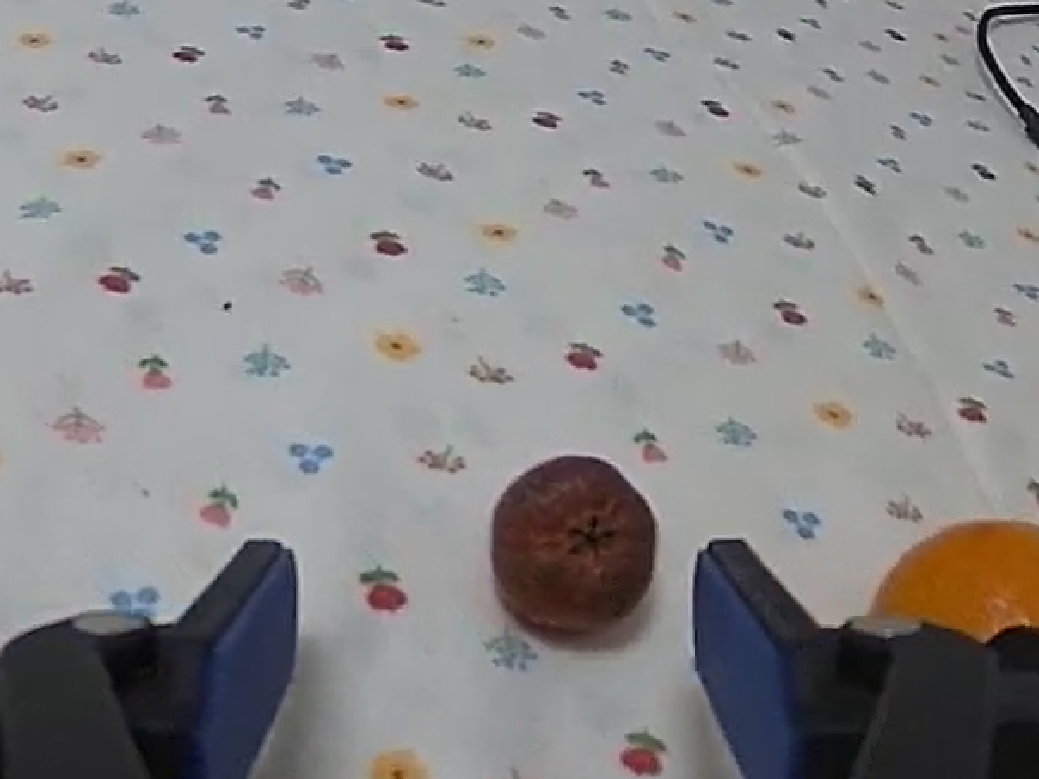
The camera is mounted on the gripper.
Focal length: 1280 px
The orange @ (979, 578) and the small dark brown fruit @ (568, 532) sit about 2.5 in from each other.
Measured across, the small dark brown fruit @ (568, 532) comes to 1.0 in.
